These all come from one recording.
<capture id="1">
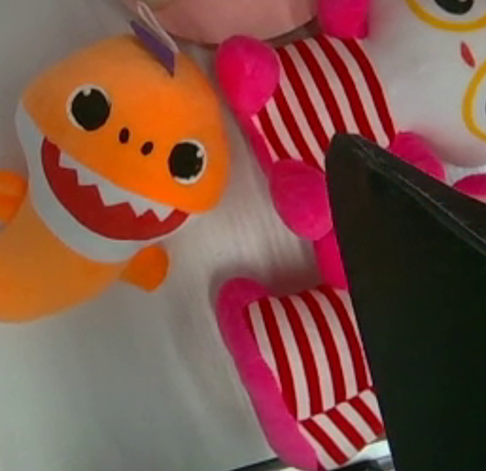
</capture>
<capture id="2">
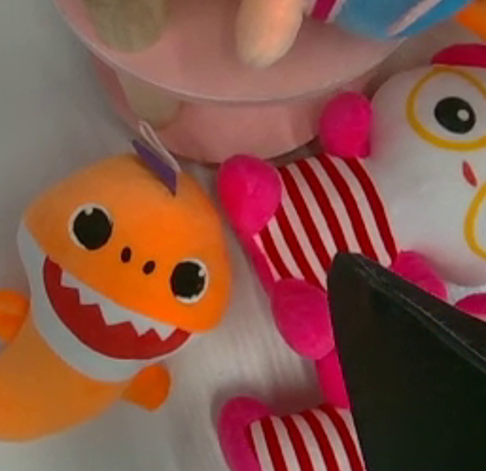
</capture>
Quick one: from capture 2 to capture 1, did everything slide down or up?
up
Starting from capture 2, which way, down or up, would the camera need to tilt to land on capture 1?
down
